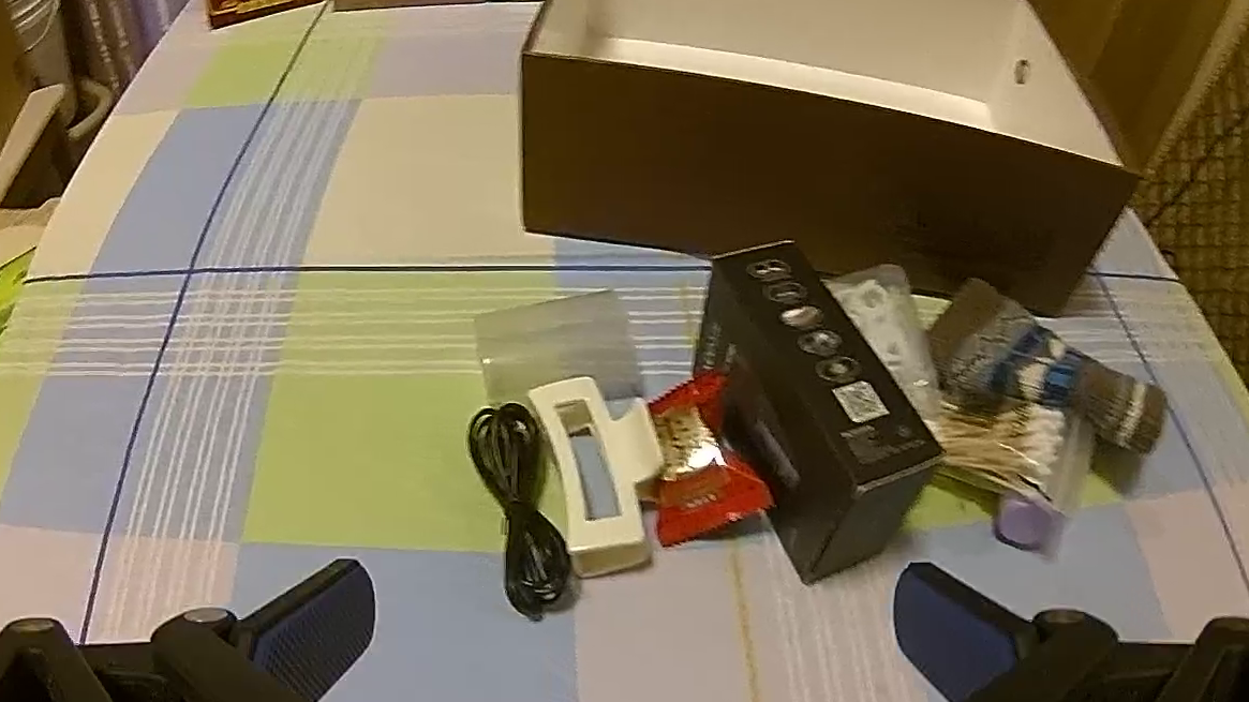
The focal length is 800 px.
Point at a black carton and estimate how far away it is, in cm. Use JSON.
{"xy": [817, 413], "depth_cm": 29.1}
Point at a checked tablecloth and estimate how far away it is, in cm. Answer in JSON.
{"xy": [248, 209], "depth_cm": 44.2}
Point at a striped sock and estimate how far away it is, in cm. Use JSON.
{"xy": [1052, 369], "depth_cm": 36.1}
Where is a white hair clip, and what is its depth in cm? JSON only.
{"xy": [596, 476], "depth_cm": 33.6}
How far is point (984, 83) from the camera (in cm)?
57.6
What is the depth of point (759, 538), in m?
0.34
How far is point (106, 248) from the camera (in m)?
0.41
